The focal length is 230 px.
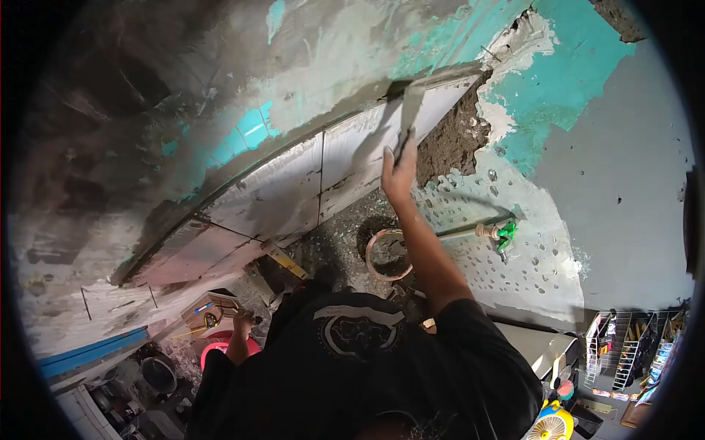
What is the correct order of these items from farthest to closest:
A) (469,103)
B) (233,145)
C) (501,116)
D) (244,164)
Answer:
1. (469,103)
2. (501,116)
3. (244,164)
4. (233,145)

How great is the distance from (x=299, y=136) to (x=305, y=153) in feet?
0.153

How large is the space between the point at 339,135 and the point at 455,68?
336 mm

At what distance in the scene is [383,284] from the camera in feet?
4.511

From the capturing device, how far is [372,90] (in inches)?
13.11

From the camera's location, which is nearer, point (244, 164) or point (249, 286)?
point (244, 164)

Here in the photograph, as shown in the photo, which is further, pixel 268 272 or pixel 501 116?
pixel 268 272

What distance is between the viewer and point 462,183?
831mm

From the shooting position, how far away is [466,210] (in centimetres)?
91.3

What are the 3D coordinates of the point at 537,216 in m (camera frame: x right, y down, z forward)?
(0.603, -0.021, 0.563)

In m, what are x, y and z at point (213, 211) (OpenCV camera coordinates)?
(-0.238, -0.019, 0.329)

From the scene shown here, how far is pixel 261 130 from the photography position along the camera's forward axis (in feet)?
0.857

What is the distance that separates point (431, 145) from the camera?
0.872m

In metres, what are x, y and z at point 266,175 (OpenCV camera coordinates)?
(-0.147, -0.079, 0.354)

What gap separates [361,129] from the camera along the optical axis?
43.4 cm

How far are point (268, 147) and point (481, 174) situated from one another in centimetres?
71.1

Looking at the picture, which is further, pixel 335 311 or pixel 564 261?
pixel 564 261

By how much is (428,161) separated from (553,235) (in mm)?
620

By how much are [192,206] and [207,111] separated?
175 mm

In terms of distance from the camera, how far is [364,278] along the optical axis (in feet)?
4.491

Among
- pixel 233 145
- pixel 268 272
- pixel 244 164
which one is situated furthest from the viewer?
pixel 268 272

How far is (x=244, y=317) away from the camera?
1.838 ft

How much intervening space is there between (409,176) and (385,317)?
266mm
